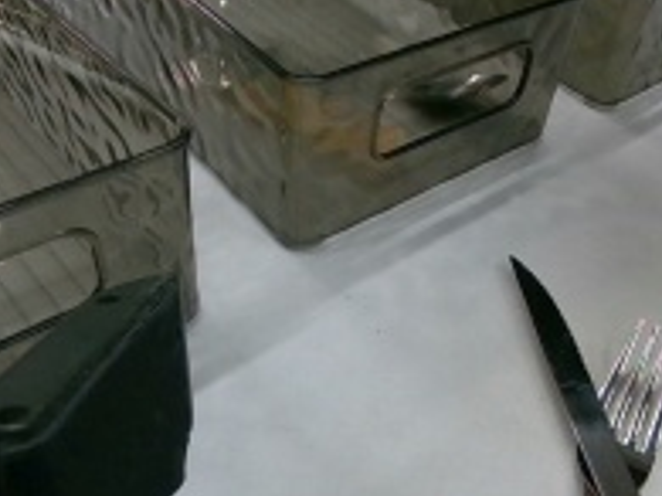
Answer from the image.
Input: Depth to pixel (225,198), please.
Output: 308 mm
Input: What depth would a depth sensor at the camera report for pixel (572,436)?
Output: 231 mm
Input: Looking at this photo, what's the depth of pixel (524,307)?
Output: 271 mm
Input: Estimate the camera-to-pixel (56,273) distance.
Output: 271 mm
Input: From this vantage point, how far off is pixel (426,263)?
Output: 286 mm
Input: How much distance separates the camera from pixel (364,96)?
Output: 253 mm
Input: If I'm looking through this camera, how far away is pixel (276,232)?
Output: 289 mm
